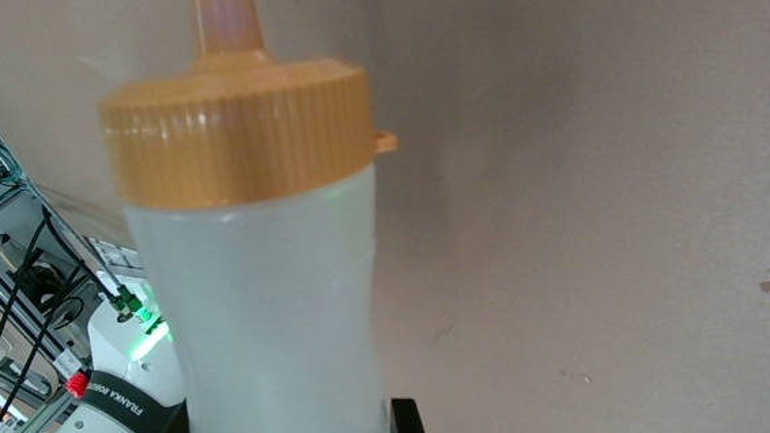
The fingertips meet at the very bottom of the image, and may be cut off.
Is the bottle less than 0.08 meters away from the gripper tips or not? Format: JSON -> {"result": false}
